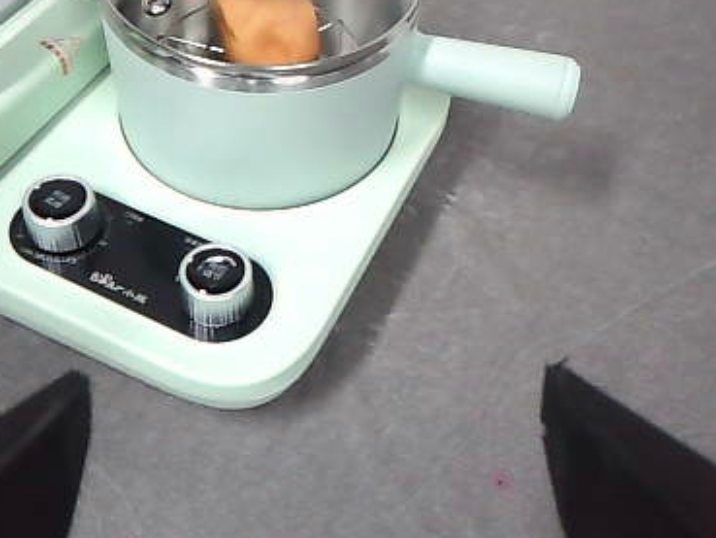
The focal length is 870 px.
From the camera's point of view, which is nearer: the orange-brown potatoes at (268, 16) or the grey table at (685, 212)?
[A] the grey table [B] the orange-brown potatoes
[B] the orange-brown potatoes

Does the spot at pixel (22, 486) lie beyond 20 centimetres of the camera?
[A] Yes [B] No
[B] No

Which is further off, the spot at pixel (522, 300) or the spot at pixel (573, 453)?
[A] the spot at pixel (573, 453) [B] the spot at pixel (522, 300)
[B] the spot at pixel (522, 300)

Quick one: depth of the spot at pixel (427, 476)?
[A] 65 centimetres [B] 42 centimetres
[B] 42 centimetres

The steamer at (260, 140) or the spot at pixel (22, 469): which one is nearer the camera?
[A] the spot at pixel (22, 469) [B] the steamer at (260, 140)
[A] the spot at pixel (22, 469)

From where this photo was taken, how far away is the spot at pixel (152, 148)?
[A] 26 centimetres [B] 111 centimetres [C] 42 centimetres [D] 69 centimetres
[C] 42 centimetres

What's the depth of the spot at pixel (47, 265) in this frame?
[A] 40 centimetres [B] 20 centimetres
[A] 40 centimetres

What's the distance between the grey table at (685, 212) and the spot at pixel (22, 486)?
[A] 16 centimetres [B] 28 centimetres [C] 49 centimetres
[C] 49 centimetres

